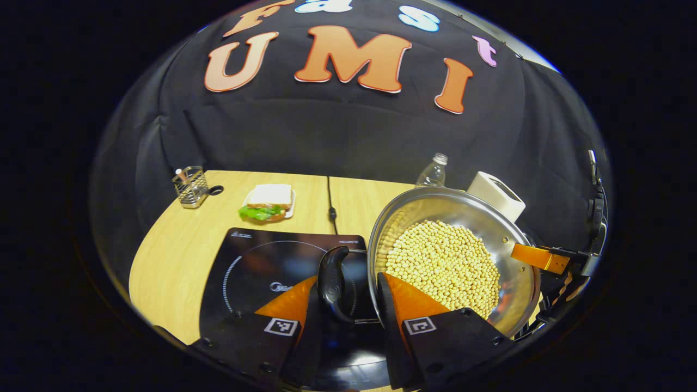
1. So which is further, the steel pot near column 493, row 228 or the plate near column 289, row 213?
The more distant is the plate.
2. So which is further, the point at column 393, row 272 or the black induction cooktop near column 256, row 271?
The more distant is the black induction cooktop near column 256, row 271.
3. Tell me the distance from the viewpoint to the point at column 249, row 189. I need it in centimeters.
About 47.9 cm from the camera.
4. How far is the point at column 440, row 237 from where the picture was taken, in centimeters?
Depth: 22.9 cm.
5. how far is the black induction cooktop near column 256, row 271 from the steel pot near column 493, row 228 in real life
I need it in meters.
About 0.386 m apart.
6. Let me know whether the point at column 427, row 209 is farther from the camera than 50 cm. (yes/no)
No
